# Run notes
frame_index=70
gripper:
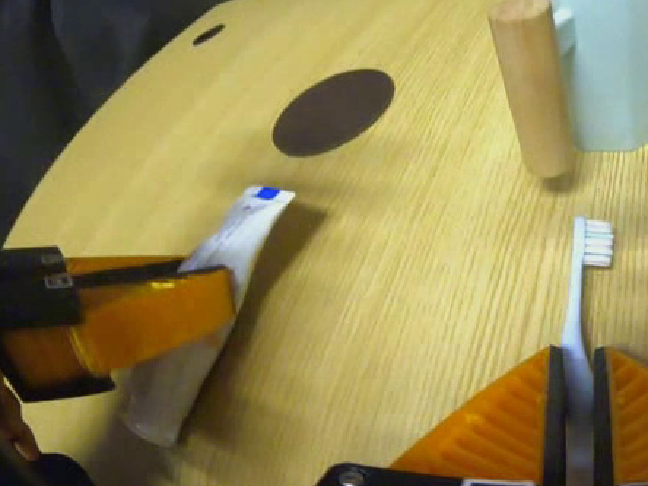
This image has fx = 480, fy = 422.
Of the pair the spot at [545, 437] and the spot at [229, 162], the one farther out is the spot at [229, 162].
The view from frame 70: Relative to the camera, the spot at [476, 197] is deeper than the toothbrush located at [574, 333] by 63 mm.
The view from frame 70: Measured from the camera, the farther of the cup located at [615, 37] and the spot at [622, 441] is the cup located at [615, 37].
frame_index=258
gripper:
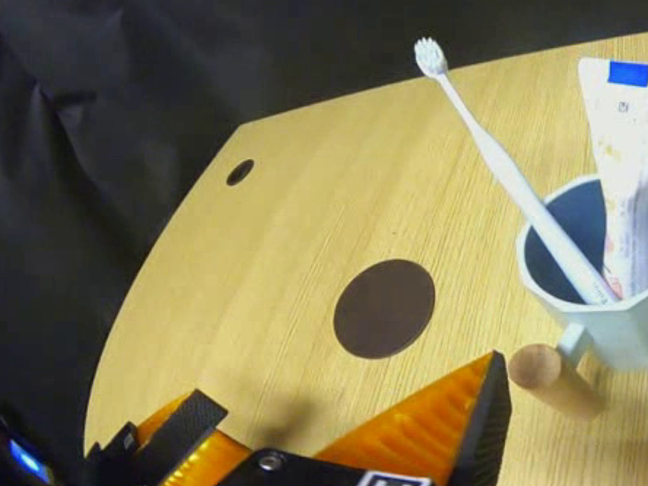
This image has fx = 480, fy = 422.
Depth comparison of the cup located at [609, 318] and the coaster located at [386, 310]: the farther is the coaster.
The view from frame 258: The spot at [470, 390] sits 131 mm from the camera.
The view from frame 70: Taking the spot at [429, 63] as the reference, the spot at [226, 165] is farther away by 45 mm.
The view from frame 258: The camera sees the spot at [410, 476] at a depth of 96 mm.
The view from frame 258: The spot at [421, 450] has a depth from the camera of 106 mm.
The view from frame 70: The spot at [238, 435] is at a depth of 199 mm.
